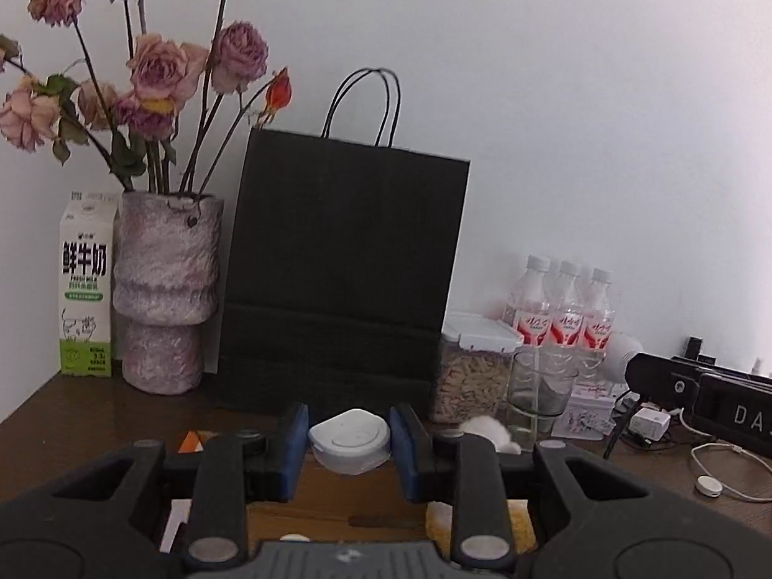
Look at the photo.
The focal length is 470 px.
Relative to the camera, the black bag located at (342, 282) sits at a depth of 52.2 cm.
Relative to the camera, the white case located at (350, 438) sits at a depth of 12.6 cm.
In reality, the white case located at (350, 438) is 2.3 cm wide.
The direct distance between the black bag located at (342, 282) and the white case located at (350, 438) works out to 40.1 cm.
